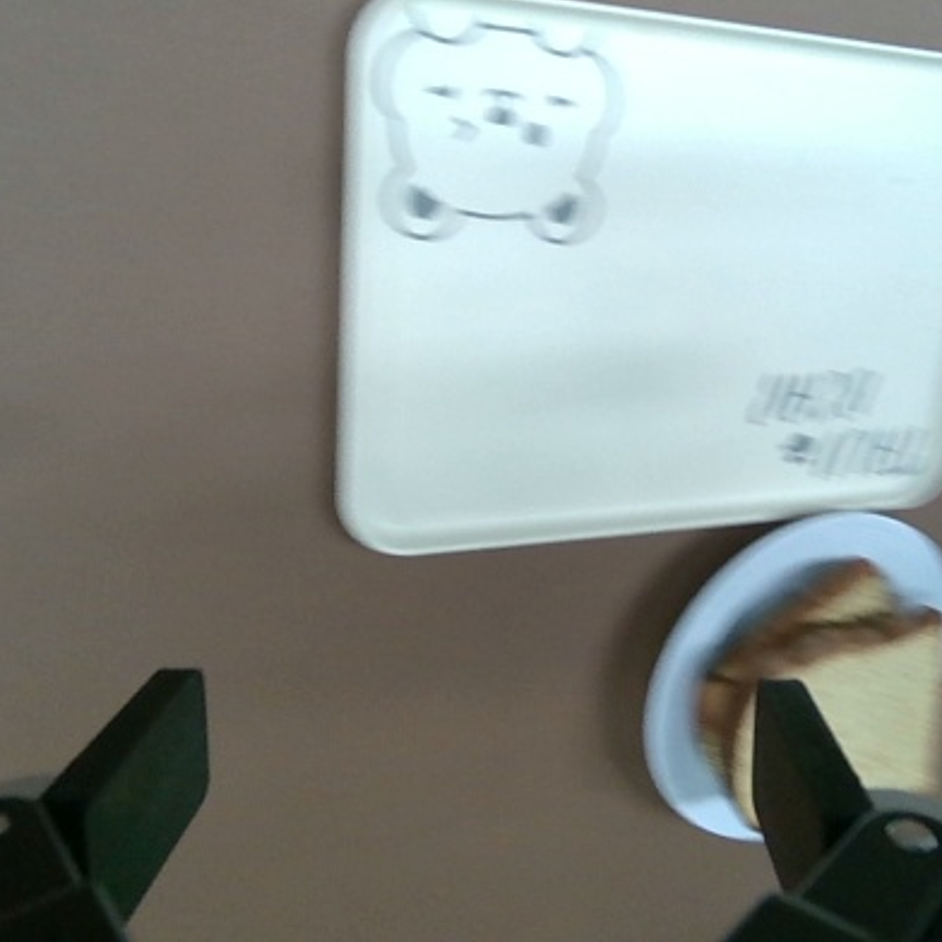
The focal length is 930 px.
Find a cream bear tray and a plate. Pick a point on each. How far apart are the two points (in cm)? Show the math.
Cream bear tray: pixel (669, 267), depth ~ 48.5 cm
Plate: pixel (782, 563), depth ~ 53.2 cm
Difference across the image ~ 17.8 cm
Depth difference = 53.2 - 48.5 = 4.7 cm
Total distance = sqrt(difference across the image**2 + depth difference**2) = sqrt(17.8**2 + 4.7**2) = 18.4 cm
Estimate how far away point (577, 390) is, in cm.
48.4
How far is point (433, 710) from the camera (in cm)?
50.3
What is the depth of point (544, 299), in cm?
46.3
